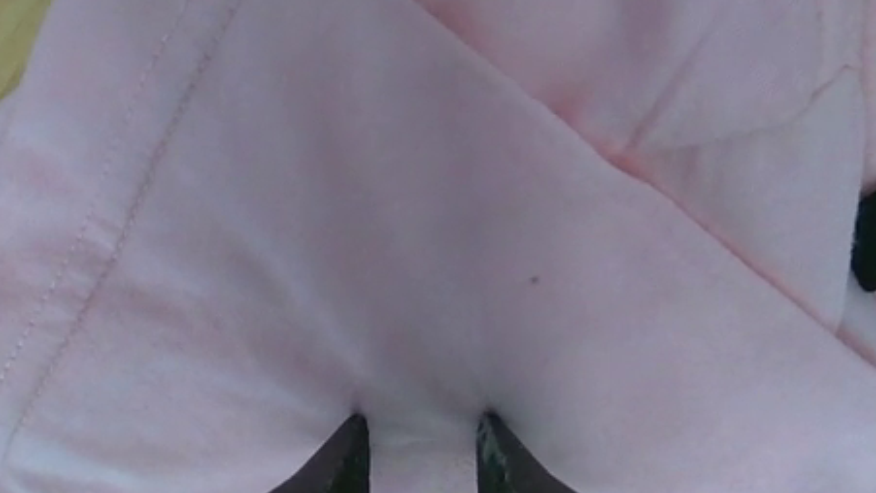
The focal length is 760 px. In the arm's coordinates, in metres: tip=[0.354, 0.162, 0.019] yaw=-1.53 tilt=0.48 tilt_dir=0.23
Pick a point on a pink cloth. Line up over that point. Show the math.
Pink cloth: pixel (428, 154)
Going straight down, the gripper lands at: (425, 445)
Error right in the picture: about 0.001 m
Error up in the picture: about 0.057 m
Picture right, in the arm's axes = (cos(yaw), sin(yaw)) = (cos(-1.53), sin(-1.53)) = (0.041, -0.999)
Picture up, in the arm's axes = (-sin(yaw), cos(yaw)) = (0.999, 0.041)
Move = error right * picture right + error up * picture up = 0.001 * (0.041, -0.999) + 0.057 * (0.999, 0.041) = (0.057, 0.001) m
Target = tip + move = (0.354, 0.162) + (0.057, 0.001) = (0.411, 0.163) m
Length of the move = sqrt(0.057^2 + 0.001^2) = 0.057 m
Already lined up (within 0.02 m)? 0.057 >= 0.02, so no
